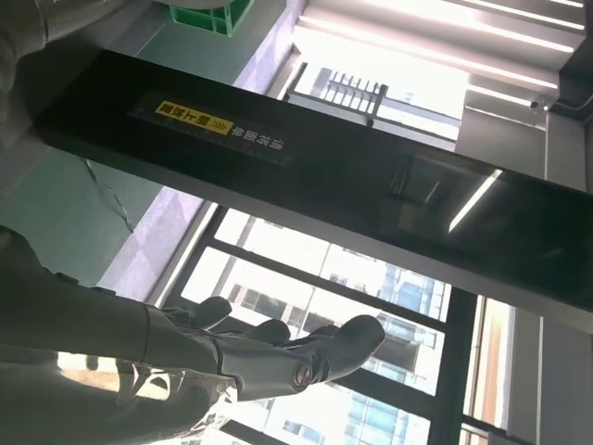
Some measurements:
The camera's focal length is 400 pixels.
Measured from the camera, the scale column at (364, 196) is 42.7 cm away.
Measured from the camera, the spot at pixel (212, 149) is 44.4 cm away.
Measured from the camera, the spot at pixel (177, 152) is 44.0 cm away.
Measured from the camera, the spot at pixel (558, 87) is 350.2 cm away.
